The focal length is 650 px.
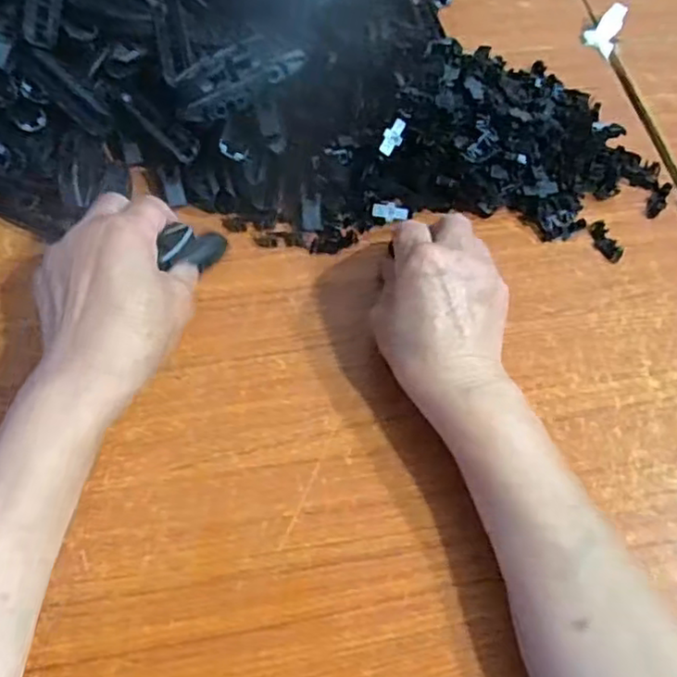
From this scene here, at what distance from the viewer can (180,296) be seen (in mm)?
372

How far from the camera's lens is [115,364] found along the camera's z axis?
1.076ft

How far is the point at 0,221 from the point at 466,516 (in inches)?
14.86

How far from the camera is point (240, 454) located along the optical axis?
1.278 feet

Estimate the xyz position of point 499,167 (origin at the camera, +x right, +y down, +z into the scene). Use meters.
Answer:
(0.120, -0.128, 0.481)

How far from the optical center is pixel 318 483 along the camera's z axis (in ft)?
1.250

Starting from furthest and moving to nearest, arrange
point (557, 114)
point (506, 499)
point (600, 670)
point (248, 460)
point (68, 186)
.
point (557, 114), point (68, 186), point (248, 460), point (506, 499), point (600, 670)

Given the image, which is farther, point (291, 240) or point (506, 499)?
point (291, 240)

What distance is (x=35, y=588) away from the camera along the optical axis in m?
0.297

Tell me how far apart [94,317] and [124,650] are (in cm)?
17.2

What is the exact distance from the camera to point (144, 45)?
46.4 centimetres

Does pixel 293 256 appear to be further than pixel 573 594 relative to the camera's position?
Yes

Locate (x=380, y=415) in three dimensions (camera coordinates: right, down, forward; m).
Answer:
(0.026, 0.048, 0.405)

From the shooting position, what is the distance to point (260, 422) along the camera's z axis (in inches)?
15.72

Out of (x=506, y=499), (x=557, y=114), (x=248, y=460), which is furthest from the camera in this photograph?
(x=557, y=114)

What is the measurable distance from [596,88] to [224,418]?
41.7cm

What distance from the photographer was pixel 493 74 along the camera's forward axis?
1.550 ft

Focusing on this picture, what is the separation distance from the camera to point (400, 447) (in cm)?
39.6

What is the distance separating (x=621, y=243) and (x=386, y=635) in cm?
32.3

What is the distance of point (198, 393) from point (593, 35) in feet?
1.593

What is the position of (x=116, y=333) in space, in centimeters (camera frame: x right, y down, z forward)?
(-11.3, -0.2, 33.3)

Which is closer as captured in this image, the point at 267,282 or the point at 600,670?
the point at 600,670

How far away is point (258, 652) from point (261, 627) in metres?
0.012
